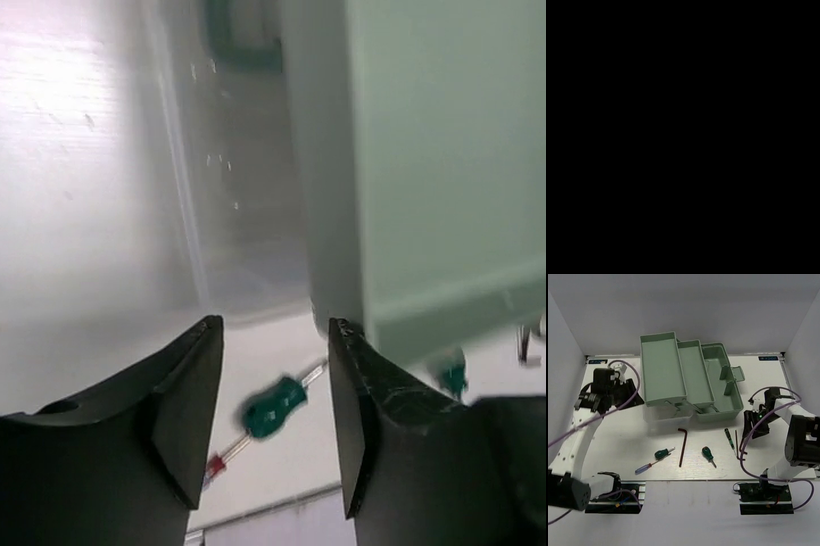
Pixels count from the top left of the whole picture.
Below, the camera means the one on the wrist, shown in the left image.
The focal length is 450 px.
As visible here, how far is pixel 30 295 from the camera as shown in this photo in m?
0.31

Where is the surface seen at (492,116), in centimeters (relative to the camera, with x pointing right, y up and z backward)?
(10.7, 7.6, -21.2)

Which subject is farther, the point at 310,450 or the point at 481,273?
the point at 310,450

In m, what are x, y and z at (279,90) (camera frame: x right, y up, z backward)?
(0.005, 0.142, -0.347)

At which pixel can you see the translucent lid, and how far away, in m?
[237, 228], 0.356 m

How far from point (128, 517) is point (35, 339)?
28.6 cm

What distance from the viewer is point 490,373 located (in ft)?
1.68

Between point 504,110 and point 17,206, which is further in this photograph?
point 17,206

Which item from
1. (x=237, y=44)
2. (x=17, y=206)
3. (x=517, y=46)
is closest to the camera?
(x=517, y=46)

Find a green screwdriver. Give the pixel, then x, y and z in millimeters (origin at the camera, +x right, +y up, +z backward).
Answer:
(273,407), at (1, -113, -374)

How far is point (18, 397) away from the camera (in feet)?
1.05

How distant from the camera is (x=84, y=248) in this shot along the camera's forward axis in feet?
1.04

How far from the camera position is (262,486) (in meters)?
0.41

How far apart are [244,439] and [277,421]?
4.3cm

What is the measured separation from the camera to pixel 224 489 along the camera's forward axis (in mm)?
399

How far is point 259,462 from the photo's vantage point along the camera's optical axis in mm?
408

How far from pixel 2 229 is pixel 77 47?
0.416ft

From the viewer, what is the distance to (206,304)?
1.177ft

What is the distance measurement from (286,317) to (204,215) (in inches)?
4.52
